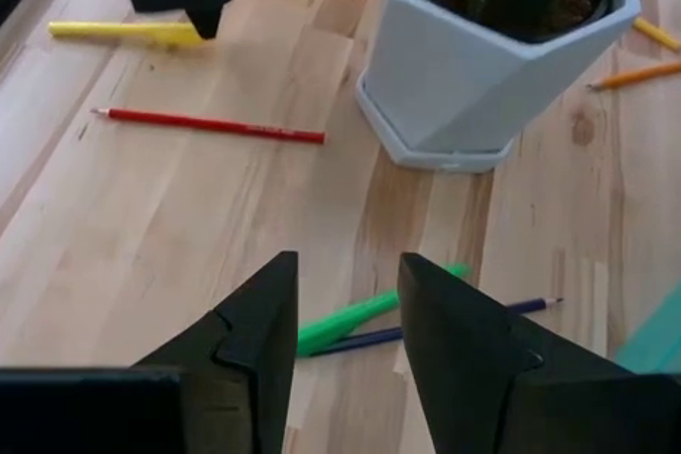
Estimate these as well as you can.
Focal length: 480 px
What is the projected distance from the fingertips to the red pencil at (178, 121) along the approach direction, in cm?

About 25.0 cm

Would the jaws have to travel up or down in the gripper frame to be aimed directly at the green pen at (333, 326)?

Down

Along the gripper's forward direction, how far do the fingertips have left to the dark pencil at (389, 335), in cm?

About 15.2 cm

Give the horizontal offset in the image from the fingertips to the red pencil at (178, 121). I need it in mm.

Left by 110 mm

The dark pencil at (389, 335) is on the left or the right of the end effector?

Right

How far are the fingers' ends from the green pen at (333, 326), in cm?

About 19.1 cm

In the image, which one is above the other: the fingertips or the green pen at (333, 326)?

The fingertips

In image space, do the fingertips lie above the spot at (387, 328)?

Yes

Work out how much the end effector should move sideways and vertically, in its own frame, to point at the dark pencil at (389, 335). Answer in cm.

Right by 3.7 cm; down by 12.9 cm

